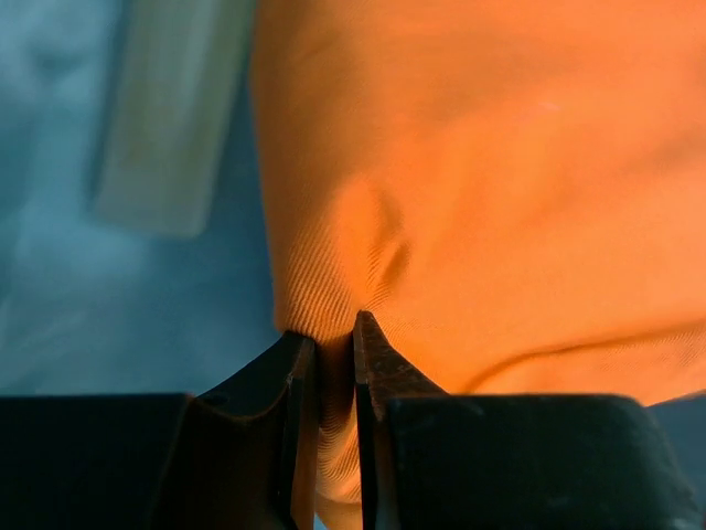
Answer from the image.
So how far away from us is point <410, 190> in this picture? 18.3 cm
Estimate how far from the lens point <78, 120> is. 19.4 cm
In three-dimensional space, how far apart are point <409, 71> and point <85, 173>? 15.6 cm
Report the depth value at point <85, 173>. 19.9 cm
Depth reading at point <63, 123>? 19.2 cm
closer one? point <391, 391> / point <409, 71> point <391, 391>
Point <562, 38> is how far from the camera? 21.7 cm
